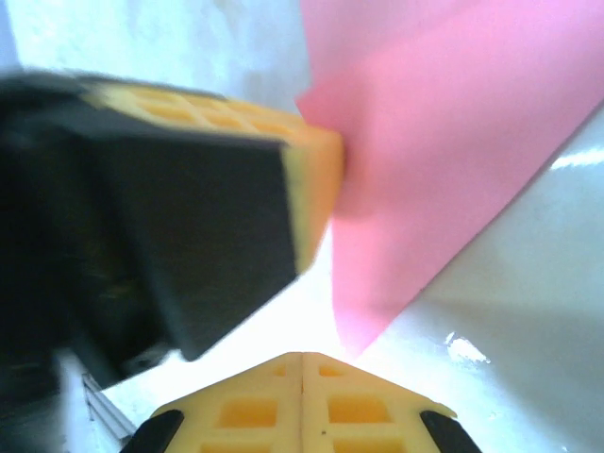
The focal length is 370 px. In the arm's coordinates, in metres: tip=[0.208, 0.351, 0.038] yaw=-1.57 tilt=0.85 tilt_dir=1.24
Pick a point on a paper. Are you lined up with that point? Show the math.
Paper: at (451, 115)
Spot straight below the gripper: (382, 328)
Offset right in the image ~ 0.018 m
Offset up in the image ~ 0.063 m
Image right, in the arm's axes = (cos(yaw), sin(yaw)) = (cos(-1.57), sin(-1.57)) = (0.001, -1.000)
Image up, in the arm's axes = (-sin(yaw), cos(yaw)) = (1.000, 0.001)
Move = offset right * image right + offset up * image up = 0.018 * (0.001, -1.000) + 0.063 * (1.000, 0.001) = (0.063, -0.018) m
Target = tip + move = (0.208, 0.351) + (0.063, -0.018) = (0.271, 0.333) m
Distance to move = sqrt(0.063**2 + (-0.018)**2) = 0.066 m
Lined up (within 0.02 m)? 0.066 >= 0.02, so no
